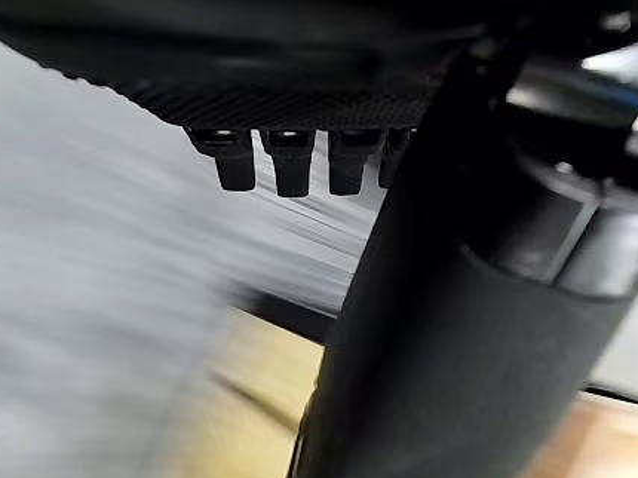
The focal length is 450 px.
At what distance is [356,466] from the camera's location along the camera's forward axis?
0.071 meters

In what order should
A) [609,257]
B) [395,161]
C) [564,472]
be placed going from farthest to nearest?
[564,472], [395,161], [609,257]

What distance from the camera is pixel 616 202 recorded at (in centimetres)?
4.5

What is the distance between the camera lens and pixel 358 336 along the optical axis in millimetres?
66

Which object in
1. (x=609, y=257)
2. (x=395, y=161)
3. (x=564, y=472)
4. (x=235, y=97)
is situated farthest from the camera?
(x=564, y=472)

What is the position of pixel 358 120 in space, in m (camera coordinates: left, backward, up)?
(-0.008, -0.087, 0.022)

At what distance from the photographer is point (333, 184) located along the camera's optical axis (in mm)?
181

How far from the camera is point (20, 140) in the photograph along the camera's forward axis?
1.871ft

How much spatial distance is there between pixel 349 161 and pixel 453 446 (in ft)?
0.350

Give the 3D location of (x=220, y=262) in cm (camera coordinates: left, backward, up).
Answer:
(16.8, -77.1, -4.1)

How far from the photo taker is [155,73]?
6.5 centimetres

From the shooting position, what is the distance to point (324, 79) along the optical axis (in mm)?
63

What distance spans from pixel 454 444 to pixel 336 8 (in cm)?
5.8

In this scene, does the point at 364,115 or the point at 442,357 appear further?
the point at 364,115

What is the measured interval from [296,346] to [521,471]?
22.25 inches

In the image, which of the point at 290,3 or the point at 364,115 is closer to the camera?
the point at 290,3

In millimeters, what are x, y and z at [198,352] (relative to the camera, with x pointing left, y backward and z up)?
(207, -773, -197)

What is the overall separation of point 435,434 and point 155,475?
846 millimetres

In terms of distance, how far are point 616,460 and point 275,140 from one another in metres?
0.307

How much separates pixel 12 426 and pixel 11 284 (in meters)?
0.198

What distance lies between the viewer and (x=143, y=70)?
0.210 feet

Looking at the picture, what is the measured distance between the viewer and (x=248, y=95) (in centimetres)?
7.4

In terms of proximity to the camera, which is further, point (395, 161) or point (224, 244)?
point (224, 244)
